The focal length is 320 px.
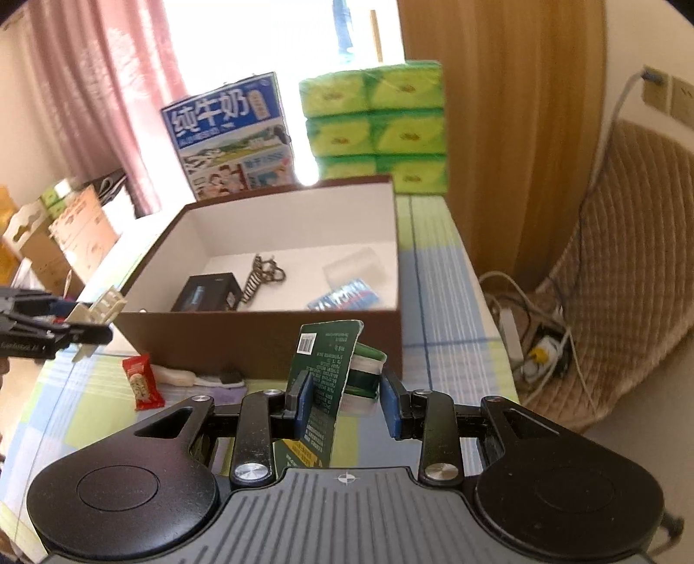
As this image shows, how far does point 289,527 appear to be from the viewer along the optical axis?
43 millimetres

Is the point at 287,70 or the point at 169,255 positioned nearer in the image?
the point at 169,255

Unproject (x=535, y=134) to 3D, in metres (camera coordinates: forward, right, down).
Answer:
(0.578, 0.433, -0.380)

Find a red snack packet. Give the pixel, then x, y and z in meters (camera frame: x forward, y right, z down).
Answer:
(141, 382), at (0.345, -0.259, 0.104)

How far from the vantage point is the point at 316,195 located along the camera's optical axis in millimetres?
448

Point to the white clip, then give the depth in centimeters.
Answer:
(102, 308), 24.3 centimeters

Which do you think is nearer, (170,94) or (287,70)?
(170,94)

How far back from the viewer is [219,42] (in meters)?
1.11

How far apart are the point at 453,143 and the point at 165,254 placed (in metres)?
0.60

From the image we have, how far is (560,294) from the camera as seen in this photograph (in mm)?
748

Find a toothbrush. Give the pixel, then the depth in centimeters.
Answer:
(195, 380), 37.1 centimeters

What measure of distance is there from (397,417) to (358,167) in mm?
563

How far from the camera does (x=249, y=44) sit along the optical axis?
1174 millimetres

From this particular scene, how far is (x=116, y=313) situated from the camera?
0.827 feet

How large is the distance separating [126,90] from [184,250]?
139.9 centimetres

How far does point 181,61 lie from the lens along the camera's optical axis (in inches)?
40.36

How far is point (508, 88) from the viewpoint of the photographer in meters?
0.51

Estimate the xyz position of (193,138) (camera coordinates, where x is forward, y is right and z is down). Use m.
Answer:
(0.501, -0.282, -0.301)

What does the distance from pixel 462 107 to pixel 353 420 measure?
620 mm

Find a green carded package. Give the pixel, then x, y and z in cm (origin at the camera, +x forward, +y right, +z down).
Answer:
[325,373], at (13.2, -0.8, 3.0)

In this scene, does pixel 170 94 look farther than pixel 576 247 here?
Yes
